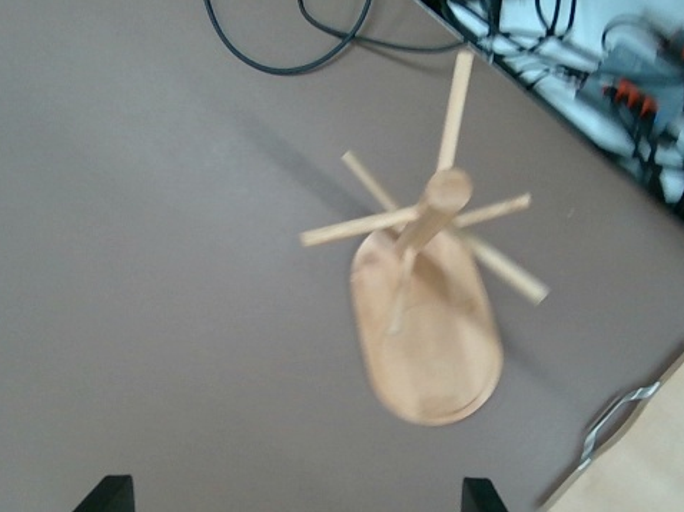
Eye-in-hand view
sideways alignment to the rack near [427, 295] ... right by 10.9 cm
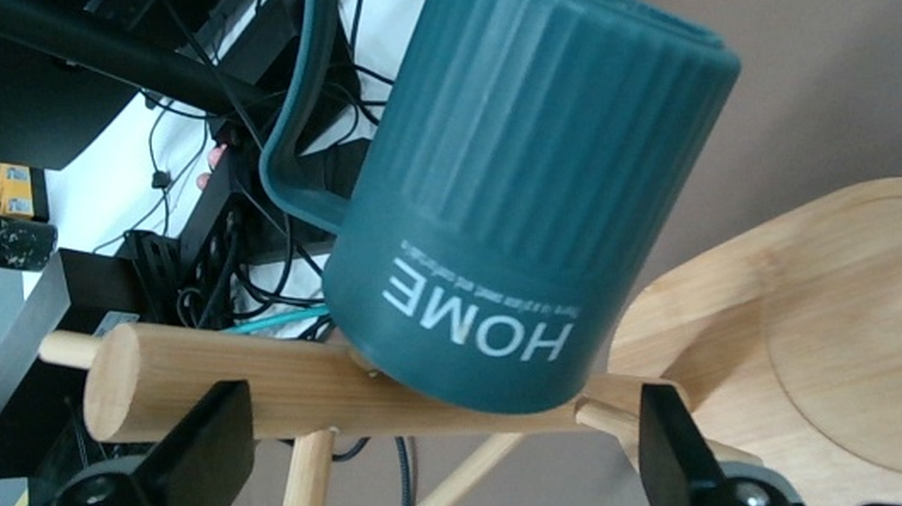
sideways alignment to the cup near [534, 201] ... right by 2.0 cm
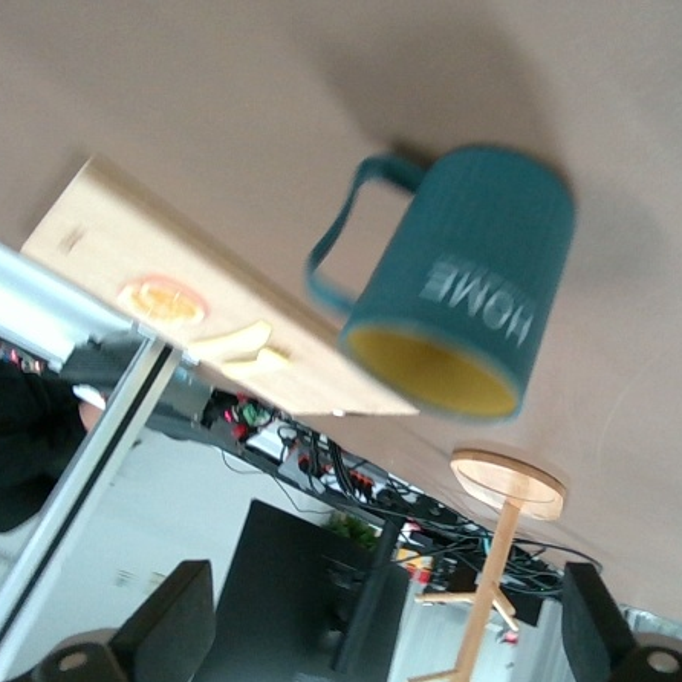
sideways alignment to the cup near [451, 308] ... right by 2.0 cm
